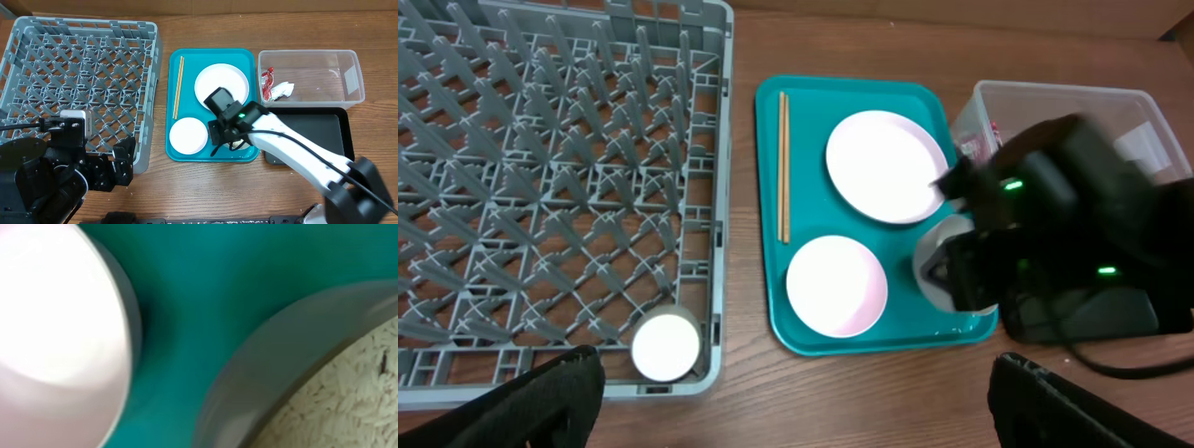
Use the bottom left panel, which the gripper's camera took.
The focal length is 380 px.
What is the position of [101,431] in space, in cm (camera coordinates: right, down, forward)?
(-3.8, 3.7, 14.7)

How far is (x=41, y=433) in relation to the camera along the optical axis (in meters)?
0.161

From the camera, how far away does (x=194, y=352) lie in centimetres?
17.7

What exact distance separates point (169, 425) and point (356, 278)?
109mm

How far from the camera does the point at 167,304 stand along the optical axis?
175mm

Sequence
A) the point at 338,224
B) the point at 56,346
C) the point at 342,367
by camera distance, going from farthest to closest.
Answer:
the point at 56,346, the point at 338,224, the point at 342,367

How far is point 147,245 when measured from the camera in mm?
172

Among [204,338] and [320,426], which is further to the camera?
[204,338]

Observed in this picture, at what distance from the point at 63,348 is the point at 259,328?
0.302ft

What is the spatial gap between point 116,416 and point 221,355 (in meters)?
0.057

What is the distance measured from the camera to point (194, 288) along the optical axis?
6.77 inches

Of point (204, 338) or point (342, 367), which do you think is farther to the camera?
point (204, 338)

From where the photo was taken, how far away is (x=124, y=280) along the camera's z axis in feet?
0.557

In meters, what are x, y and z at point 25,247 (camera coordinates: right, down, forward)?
(-0.079, -0.040, 0.171)

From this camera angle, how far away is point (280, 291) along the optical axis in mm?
166

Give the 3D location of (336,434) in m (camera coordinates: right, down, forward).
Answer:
(0.046, 0.033, 0.126)

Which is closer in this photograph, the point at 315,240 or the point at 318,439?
the point at 318,439

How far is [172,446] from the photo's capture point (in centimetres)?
18.8

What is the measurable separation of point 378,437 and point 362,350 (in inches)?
1.24

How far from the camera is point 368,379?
0.123m

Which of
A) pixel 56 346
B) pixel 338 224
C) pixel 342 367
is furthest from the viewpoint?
pixel 56 346

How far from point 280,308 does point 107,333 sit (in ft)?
0.260
